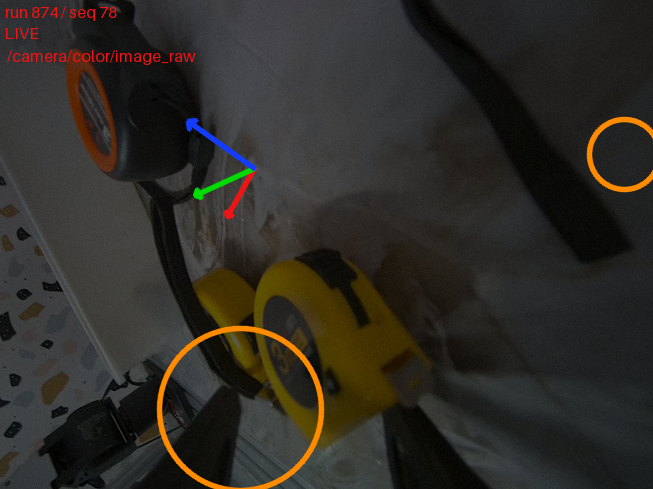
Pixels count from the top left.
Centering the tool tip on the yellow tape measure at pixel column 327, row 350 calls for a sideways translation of 4 millimetres to the right.
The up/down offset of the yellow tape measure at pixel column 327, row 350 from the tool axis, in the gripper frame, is 31 millimetres up.
